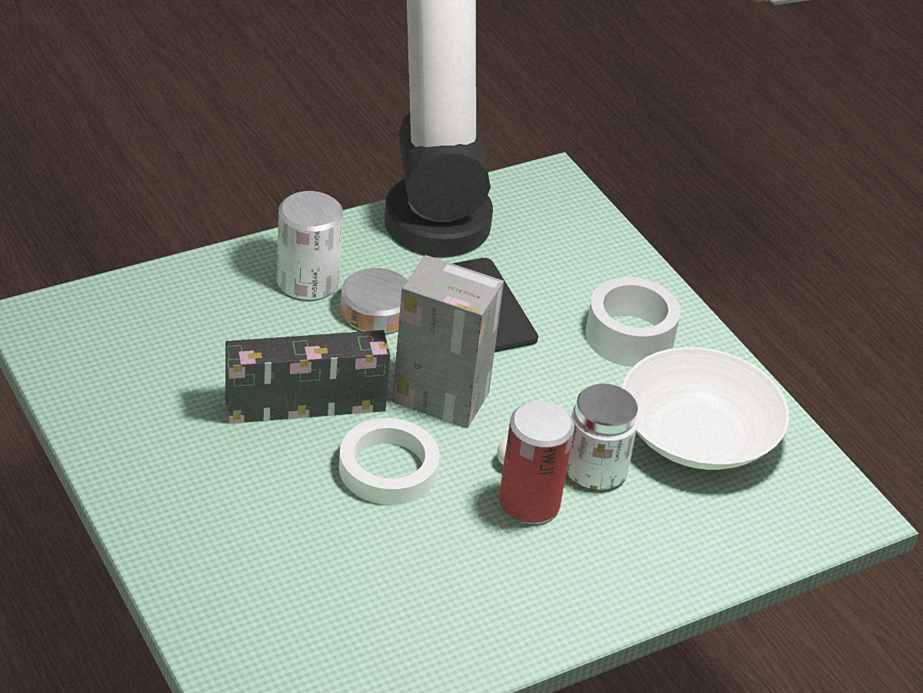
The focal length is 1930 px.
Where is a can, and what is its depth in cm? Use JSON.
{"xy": [535, 462], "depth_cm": 195.6}
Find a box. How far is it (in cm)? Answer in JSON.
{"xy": [306, 376], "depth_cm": 206.8}
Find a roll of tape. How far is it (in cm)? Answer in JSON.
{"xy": [635, 304], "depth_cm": 227.4}
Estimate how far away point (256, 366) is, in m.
2.044
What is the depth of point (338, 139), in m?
3.657
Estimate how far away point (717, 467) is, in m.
2.054
